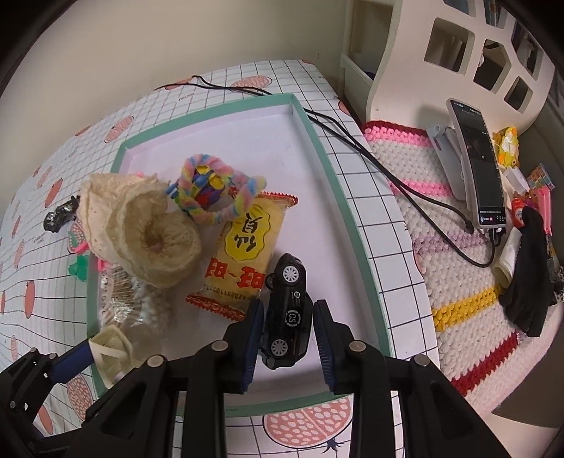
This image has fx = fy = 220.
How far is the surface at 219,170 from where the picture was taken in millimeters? 152 millimetres
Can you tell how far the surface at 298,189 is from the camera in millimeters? 186 millimetres
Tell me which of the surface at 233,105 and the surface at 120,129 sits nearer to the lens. the surface at 233,105
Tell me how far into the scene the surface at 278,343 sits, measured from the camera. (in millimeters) 111 millimetres
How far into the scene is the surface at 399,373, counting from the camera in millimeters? 64 millimetres
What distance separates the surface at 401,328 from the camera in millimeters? 142 millimetres
